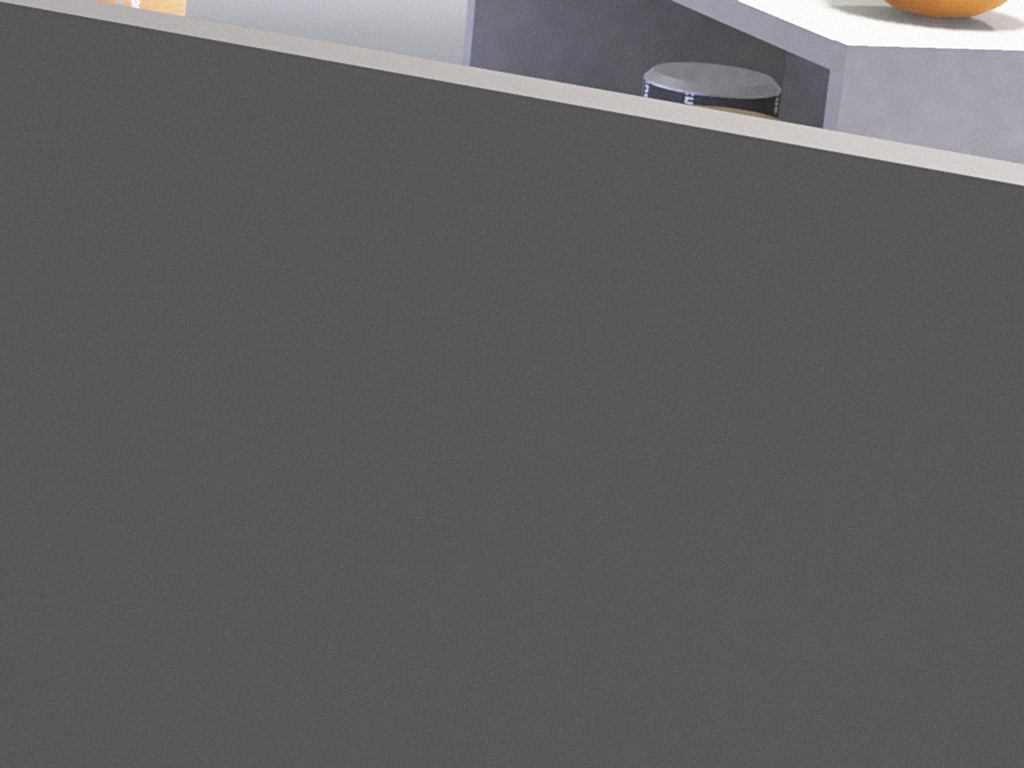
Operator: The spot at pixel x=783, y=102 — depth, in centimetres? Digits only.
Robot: 146
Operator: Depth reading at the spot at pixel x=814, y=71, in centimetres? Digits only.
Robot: 142
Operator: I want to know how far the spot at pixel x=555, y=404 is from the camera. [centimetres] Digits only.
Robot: 57
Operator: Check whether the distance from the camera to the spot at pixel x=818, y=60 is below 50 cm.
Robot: No
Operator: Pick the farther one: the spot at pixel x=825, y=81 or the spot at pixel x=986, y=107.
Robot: spot at pixel x=825, y=81
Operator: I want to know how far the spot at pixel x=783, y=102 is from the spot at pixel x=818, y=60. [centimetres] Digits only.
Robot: 42
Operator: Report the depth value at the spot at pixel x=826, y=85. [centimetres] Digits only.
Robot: 141
